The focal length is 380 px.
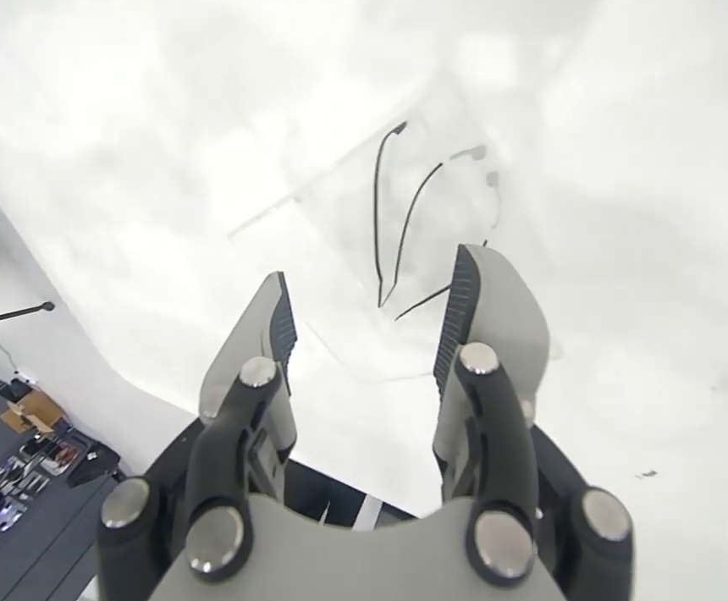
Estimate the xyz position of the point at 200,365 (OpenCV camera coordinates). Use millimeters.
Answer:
(-144, 55, 334)

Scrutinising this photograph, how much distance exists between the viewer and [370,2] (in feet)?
0.364

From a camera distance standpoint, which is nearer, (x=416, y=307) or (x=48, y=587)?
(x=416, y=307)

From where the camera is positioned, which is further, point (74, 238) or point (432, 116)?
point (74, 238)

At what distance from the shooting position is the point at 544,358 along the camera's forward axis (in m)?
0.086

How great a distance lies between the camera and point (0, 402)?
3.695 meters

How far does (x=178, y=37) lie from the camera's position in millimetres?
142

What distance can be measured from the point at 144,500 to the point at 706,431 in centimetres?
21.8

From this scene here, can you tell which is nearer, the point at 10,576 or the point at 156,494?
the point at 156,494

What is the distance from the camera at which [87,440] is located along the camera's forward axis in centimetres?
427.4

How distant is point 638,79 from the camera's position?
0.100 m

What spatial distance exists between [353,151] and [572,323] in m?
0.117

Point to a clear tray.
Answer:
(330, 193)

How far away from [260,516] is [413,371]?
0.552 ft

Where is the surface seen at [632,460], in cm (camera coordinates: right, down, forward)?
(14.0, 8.2, 20.4)

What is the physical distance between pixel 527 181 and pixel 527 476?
0.329 ft

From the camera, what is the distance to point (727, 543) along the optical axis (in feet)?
0.717

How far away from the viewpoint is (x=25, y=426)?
3837 millimetres
